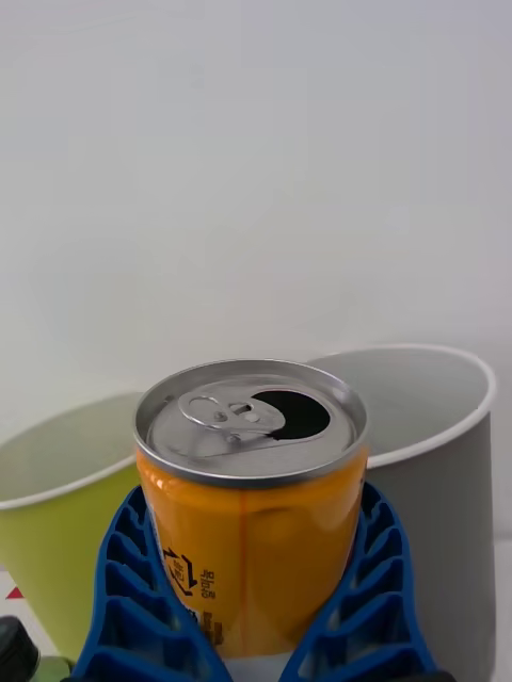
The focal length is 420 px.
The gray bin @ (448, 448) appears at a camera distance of 9.1 inches.
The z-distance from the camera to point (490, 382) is 10.2 inches.
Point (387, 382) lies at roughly 13.9 inches from the camera.
